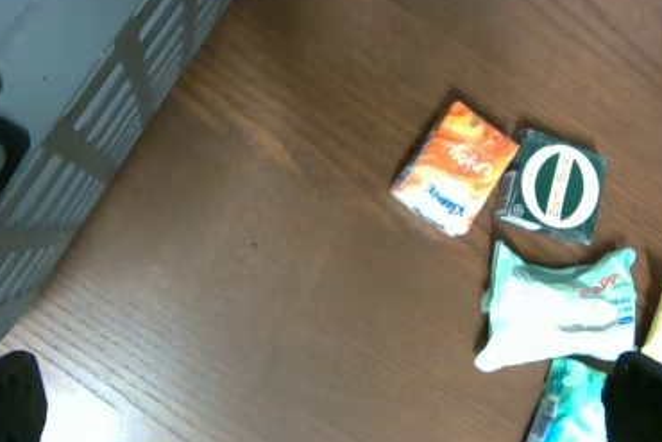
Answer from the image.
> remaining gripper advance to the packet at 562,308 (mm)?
That'd be 223 mm.
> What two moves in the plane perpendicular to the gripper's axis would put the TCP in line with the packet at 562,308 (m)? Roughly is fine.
Go 0.15 m right and 0.16 m down.
